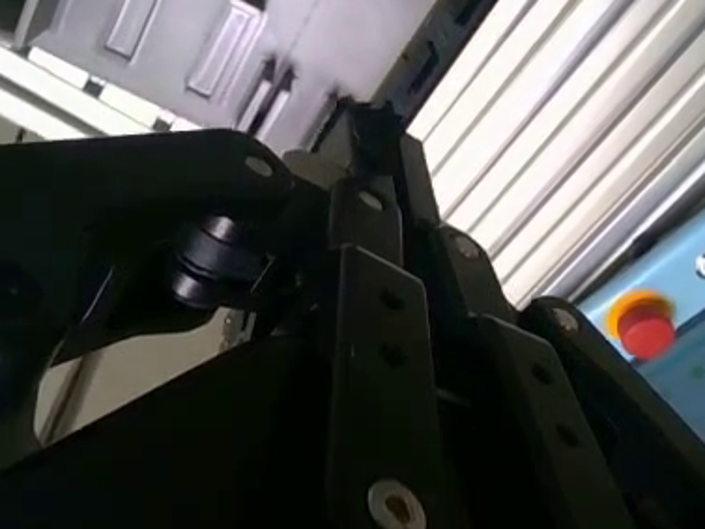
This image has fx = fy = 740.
please estimate depth for pixel 623,393
Depth: 104 mm.

please estimate depth for pixel 180,318
Depth: 107 mm.

please estimate depth for pixel 657,335
Depth: 402 mm.

please estimate depth for pixel 539,393
Depth: 89 mm.

please estimate depth for pixel 55,113
Depth: 384 mm.

please estimate depth for pixel 589,163
Depth: 402 mm.

what depth is pixel 107,185 at
Around 90 mm.

